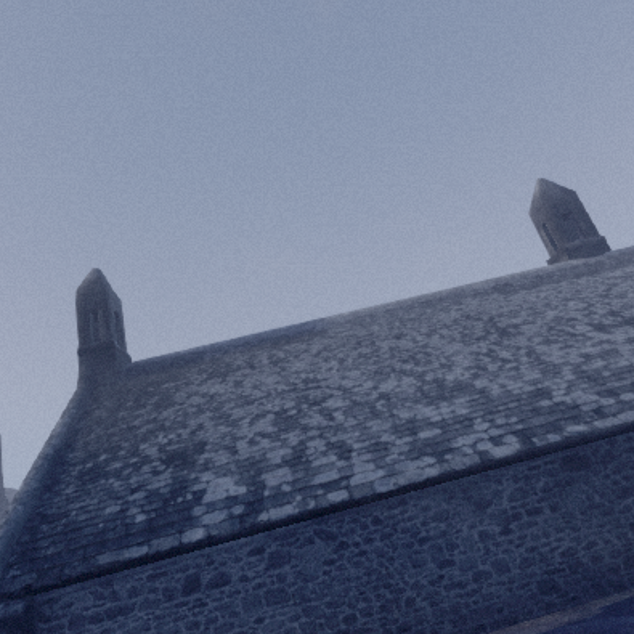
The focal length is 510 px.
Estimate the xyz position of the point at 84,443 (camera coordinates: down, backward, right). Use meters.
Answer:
(3.52, -14.31, -6.49)

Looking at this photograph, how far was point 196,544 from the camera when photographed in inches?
416

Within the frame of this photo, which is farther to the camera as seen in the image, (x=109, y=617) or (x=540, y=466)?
(x=540, y=466)

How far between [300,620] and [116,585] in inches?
145

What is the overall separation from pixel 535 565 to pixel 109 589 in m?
8.44

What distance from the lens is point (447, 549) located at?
10873 millimetres

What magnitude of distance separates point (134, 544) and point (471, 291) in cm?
1431

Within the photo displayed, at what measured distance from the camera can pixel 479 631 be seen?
10411mm

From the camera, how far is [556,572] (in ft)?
35.5

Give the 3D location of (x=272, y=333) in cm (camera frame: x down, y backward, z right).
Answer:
(59, -1902, -170)

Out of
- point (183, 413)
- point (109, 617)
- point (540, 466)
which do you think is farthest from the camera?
point (183, 413)

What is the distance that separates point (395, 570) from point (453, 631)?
144cm

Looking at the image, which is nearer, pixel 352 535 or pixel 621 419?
pixel 352 535

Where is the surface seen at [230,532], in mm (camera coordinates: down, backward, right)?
(4322, -10649, -1776)

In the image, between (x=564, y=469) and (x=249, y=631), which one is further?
(x=564, y=469)

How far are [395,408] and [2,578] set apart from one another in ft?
30.6

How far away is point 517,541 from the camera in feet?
36.0

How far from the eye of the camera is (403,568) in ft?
35.2

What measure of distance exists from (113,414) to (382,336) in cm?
885

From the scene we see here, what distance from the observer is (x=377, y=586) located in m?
10.6

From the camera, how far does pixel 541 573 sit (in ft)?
35.4

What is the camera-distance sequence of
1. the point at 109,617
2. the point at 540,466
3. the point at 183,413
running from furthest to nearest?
the point at 183,413 → the point at 540,466 → the point at 109,617

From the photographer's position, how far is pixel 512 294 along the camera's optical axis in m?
19.1
